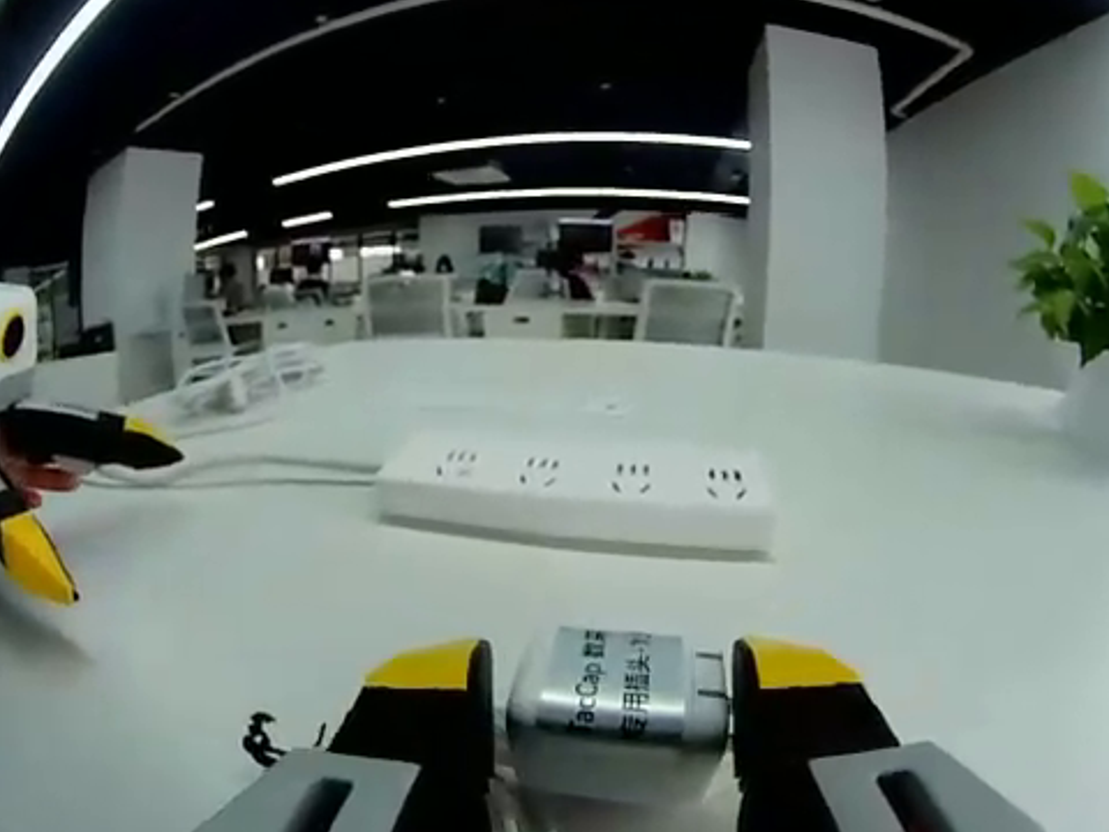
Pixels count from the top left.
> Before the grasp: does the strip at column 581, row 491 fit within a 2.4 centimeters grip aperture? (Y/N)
N.
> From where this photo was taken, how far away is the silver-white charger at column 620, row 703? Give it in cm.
Roughly 9.4 centimeters.
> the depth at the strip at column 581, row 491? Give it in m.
Roughly 0.232 meters.
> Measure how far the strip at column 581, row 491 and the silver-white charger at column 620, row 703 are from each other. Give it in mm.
Roughly 143 millimeters.
